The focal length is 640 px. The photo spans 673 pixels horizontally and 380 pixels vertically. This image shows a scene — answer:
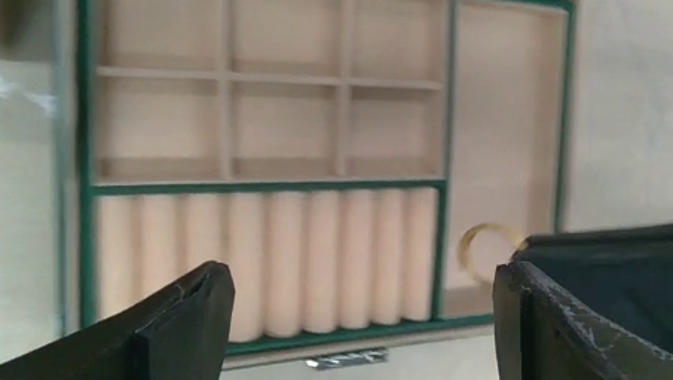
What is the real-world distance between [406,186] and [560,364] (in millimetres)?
183

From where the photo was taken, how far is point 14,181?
0.921 ft

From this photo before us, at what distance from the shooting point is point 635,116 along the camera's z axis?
1.290 ft

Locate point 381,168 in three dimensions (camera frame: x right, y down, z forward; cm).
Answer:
(2.0, -1.0, 28.4)

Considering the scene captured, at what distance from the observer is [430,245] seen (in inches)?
11.40

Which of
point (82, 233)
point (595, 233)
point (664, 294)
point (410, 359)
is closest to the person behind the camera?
point (664, 294)

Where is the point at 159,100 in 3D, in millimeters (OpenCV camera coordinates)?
(-67, -35, 252)

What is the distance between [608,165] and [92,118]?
0.992ft

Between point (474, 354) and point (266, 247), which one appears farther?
point (474, 354)

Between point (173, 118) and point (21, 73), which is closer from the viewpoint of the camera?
point (173, 118)

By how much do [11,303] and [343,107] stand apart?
164 mm

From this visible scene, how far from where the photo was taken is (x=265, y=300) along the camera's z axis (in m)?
0.269

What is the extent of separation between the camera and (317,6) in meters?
0.264

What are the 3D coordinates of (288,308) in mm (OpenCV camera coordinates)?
(-19, 49, 271)

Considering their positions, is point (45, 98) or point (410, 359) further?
point (410, 359)

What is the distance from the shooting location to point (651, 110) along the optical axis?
397 mm

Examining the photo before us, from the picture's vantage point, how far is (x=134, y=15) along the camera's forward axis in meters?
0.247

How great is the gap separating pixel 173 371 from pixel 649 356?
0.250ft

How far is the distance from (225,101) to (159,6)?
0.140 ft

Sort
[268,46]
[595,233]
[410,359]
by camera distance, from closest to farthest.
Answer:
[595,233]
[268,46]
[410,359]

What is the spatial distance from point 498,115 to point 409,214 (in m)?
0.070

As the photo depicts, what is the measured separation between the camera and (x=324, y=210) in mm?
270

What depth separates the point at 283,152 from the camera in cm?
27.4
